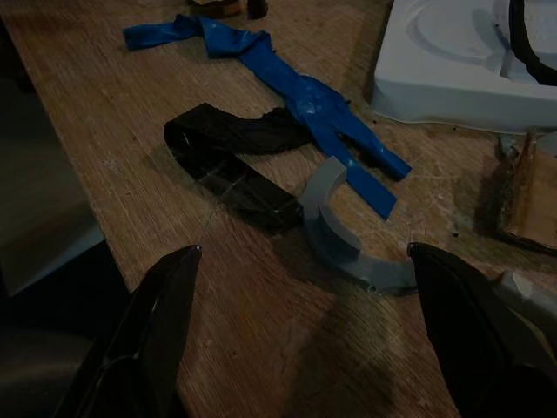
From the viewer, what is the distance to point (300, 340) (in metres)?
0.119

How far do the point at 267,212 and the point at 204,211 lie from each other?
0.028 metres

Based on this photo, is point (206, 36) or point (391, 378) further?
point (206, 36)

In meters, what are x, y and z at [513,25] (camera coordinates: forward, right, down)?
(0.172, 0.116, -0.086)

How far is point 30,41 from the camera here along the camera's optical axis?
25.7 cm

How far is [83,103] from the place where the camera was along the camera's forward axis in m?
0.207

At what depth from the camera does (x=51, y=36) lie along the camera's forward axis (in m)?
0.258

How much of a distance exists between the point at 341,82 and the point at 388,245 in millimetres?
101

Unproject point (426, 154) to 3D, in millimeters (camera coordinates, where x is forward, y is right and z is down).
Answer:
(161, 68, -22)

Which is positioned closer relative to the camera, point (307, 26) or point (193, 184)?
point (193, 184)

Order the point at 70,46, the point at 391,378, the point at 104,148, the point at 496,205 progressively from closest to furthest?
the point at 391,378 < the point at 496,205 < the point at 104,148 < the point at 70,46

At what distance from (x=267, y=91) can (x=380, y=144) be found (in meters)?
0.072

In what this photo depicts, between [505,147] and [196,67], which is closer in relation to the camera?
[505,147]

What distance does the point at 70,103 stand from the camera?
0.208m

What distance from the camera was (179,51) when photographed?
0.747 feet

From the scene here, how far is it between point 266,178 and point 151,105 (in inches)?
3.44

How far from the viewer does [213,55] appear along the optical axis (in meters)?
0.220

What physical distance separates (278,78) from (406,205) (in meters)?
0.102

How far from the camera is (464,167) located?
0.509ft

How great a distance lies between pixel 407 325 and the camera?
119mm

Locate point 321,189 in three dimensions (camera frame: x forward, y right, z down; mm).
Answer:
(145, 19, -6)

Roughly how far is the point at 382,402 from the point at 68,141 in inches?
7.46

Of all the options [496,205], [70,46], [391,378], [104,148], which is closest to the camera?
[391,378]
